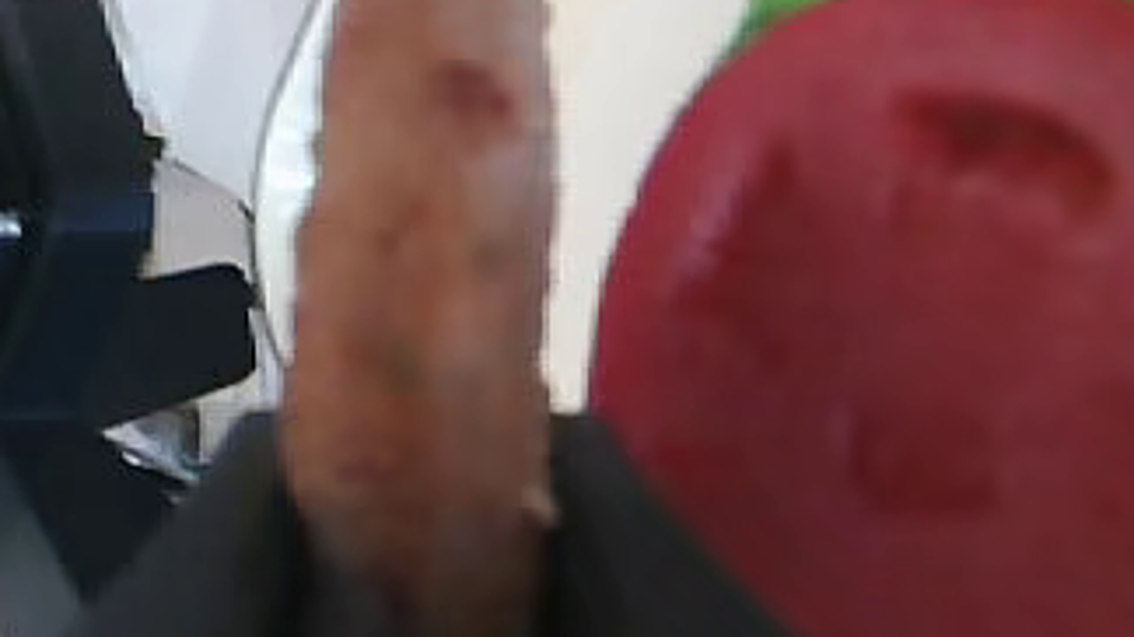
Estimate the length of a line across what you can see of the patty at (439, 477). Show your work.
True size ≈ 1.6 cm
Edges: (288, 477), (547, 477)
Apparent size = 547 - 288 = 259 px
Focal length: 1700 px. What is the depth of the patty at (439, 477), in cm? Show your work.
Distance = focal length × true size / apparent size = 1700 × 1.6 / 259 = 10.5 cm
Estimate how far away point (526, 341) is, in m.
0.102
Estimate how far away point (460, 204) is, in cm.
10.2
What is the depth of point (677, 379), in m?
0.169
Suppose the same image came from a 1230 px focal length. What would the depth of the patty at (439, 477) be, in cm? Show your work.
Distance = focal length × true size / apparent size = 1230 × 1.6 / 259 = 7.6 cm
